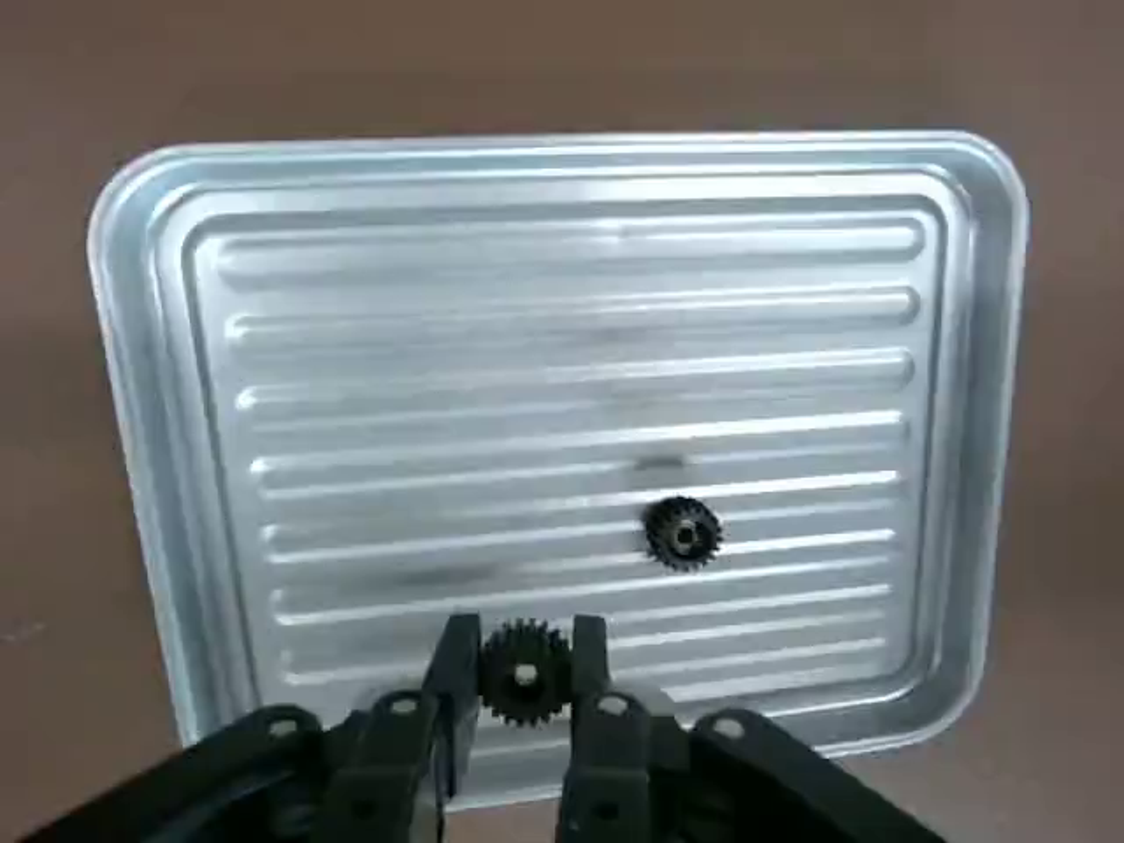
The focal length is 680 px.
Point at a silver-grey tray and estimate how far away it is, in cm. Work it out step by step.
Position in the image: (415, 369)
Opposite edges: (123, 443), (1005, 443)
Size in the image = 1005 - 123 = 882 px
Actual size ~ 25.8 cm
Depth = focal length * actual size / size in the image = 680 * 25.8 / 882 = 19.9 cm
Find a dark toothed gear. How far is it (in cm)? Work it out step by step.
Position in the image: (524, 657)
Opposite edges: (525, 620), (525, 724)
Size in the image = 724 - 620 = 104 px
Actual size ~ 2.2 cm
Depth = focal length * actual size / size in the image = 680 * 2.2 / 104 = 14.4 cm
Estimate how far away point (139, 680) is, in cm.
20.4
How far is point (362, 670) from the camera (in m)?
0.21
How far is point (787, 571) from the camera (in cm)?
22.4
